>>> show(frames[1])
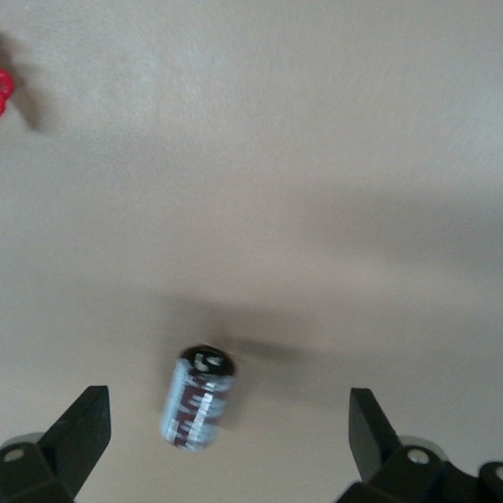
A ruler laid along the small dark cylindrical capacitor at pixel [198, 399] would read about 5.4 cm.
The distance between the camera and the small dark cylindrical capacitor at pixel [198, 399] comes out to 20.2 cm.
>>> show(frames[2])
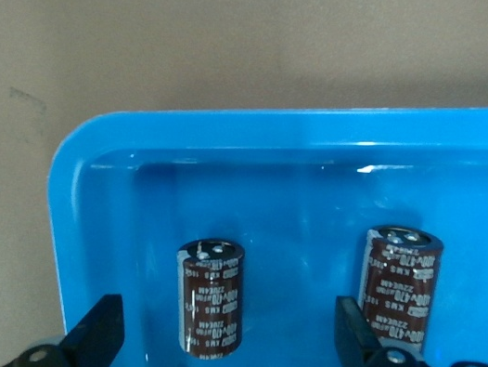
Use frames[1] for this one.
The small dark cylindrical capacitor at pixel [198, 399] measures 3.0 cm across.
